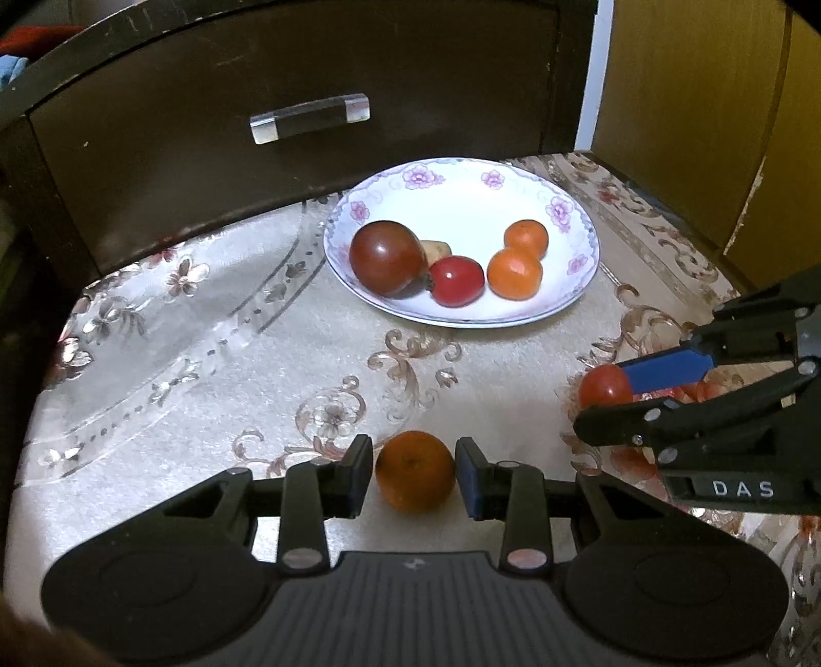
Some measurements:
how wide would u say the dark tomato at pixel (386,253) is
[m] Just the number.
=> 0.039
Find the depth of the dark tomato at pixel (386,253). [m] Just the number.
=> 0.198
Is it the flowered plate at pixel (463,202) or the small red tomato at pixel (457,278) that's farther from the camera?
=> flowered plate
